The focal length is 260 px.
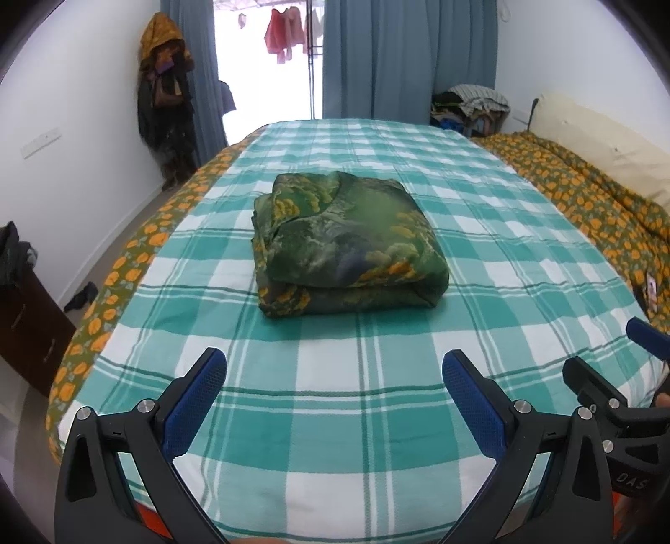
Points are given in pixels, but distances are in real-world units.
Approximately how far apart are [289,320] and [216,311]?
9.9 centimetres

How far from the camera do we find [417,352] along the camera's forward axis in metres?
0.271

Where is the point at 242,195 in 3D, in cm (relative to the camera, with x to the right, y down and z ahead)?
(-21.2, -19.2, 55.4)

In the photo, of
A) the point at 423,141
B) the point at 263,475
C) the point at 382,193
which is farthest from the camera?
the point at 423,141

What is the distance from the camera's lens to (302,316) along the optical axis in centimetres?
31.2

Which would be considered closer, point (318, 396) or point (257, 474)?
point (257, 474)

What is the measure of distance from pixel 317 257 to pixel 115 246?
189.0cm

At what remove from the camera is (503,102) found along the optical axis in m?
1.576

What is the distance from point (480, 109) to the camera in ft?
5.540

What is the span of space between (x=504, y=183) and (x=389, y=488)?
0.938 m

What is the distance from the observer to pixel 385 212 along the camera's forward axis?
363 millimetres

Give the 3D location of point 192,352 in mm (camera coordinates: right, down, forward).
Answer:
(-164, 87, 261)

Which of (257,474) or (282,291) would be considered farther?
(282,291)

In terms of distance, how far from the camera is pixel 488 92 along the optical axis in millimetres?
1612

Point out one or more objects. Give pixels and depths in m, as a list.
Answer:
- bed (377, 419): 0.216 m

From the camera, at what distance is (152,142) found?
5.197ft

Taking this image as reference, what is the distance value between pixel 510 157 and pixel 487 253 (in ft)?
3.543

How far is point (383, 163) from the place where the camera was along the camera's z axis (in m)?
0.742
